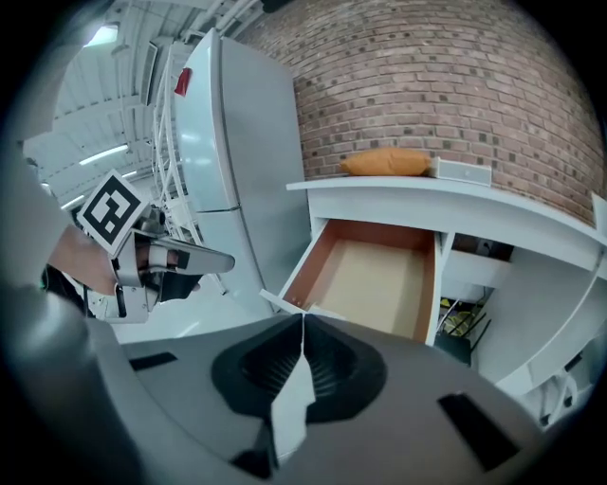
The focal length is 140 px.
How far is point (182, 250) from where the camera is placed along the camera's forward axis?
0.429 ft

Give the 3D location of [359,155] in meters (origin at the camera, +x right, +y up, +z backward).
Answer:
(0.244, 0.393, -0.556)

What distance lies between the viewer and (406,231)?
328 millimetres

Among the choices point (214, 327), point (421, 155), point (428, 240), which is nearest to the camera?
point (428, 240)

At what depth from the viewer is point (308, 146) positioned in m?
0.812

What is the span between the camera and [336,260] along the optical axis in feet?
1.409

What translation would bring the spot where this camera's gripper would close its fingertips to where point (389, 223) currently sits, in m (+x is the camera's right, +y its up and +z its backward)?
(0.178, 0.095, -0.159)

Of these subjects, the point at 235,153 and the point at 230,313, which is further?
the point at 230,313

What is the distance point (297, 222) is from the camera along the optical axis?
0.877m

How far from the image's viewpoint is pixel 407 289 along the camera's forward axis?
0.299 metres

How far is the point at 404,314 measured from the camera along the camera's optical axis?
26.8cm

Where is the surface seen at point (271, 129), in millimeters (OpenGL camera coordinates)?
(-161, 553, -571)

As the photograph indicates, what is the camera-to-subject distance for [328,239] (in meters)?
0.424

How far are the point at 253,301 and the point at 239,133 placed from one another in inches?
32.94

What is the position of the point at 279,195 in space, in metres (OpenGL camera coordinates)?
(-0.133, 0.247, -0.704)

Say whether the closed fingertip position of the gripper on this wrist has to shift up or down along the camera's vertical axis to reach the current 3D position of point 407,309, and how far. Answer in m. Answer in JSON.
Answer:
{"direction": "down", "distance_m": 0.099}

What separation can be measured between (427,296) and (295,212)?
74.8cm

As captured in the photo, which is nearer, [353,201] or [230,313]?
[353,201]

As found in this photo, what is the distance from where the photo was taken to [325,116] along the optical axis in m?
0.669

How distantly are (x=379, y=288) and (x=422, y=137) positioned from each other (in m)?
0.733

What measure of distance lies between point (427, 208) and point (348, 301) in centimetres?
27.0

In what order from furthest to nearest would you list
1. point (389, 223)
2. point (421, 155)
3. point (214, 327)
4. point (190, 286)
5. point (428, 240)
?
point (214, 327)
point (421, 155)
point (428, 240)
point (389, 223)
point (190, 286)

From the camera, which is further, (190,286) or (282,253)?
(282,253)

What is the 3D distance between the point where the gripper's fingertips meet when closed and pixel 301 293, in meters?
0.259

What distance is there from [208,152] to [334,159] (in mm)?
659

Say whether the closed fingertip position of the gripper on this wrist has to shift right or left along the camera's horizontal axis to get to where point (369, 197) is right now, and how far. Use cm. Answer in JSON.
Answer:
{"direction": "right", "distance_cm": 13.4}

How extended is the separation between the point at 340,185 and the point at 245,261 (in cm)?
52.9
